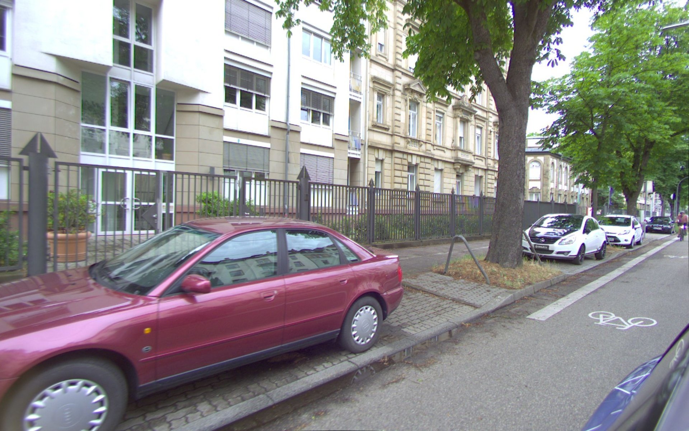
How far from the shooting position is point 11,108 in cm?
983

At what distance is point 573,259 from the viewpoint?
1072 centimetres

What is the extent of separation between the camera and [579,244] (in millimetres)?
10330

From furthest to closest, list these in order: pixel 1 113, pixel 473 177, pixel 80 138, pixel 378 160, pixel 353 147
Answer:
1. pixel 473 177
2. pixel 378 160
3. pixel 353 147
4. pixel 80 138
5. pixel 1 113

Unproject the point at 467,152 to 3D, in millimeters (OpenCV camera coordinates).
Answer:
(9556, -4212, 26677)

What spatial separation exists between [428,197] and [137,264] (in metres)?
21.5

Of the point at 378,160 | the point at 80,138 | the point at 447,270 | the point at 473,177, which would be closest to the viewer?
the point at 447,270

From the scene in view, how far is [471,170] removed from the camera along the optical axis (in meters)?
27.9

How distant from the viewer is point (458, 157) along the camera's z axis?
2566 centimetres

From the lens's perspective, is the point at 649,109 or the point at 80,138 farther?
the point at 649,109

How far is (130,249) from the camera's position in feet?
11.6

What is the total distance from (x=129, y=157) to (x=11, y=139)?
310 cm

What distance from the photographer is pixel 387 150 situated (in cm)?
2083

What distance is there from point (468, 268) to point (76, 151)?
12.0m

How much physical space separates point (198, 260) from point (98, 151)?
10.8 m

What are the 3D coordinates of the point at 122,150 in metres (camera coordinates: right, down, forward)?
(-8.68, -2.33, 14.20)

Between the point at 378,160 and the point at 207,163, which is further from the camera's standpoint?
the point at 378,160

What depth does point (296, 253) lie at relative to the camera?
15.1ft

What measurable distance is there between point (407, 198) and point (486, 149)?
2004cm

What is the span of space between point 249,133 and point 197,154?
237 cm

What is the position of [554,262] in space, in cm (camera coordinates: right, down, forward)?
(627, 144, 1038)

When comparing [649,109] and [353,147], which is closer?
[649,109]

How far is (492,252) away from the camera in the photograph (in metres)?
8.41
